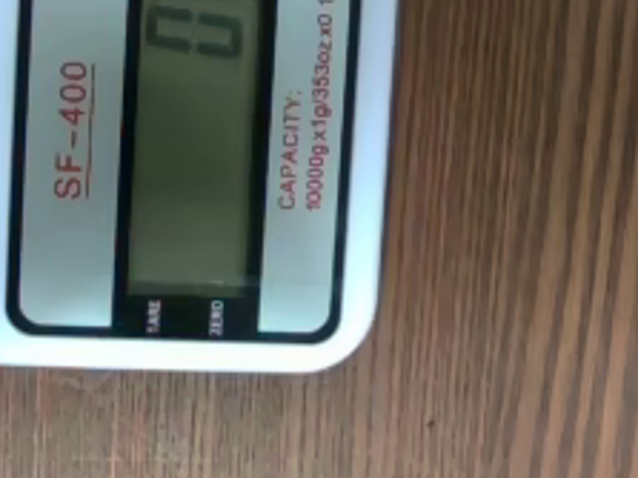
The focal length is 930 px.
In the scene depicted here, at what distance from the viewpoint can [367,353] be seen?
0.178 meters

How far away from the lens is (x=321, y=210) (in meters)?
0.157

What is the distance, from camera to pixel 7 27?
144mm

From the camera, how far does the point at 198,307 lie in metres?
0.155

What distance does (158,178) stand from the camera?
0.152m

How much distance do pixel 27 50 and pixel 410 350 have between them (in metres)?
0.088

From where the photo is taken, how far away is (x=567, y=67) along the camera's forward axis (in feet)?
0.570

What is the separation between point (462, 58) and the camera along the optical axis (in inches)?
6.79

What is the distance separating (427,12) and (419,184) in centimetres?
3.2

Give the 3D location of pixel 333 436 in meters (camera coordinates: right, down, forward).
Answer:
(0.002, 0.037, 0.179)

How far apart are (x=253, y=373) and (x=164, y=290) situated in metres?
0.031

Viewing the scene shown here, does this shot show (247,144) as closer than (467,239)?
Yes

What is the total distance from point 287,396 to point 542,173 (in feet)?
0.209

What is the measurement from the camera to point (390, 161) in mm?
174

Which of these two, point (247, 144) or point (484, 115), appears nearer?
point (247, 144)

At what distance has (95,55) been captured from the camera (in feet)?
0.483

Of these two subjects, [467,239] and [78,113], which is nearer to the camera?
[78,113]

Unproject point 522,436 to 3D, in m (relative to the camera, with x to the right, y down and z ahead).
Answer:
(0.039, 0.038, 0.182)

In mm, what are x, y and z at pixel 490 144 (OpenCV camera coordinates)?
(32, -18, 175)

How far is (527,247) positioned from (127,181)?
76 millimetres

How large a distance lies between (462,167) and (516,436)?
0.174 ft
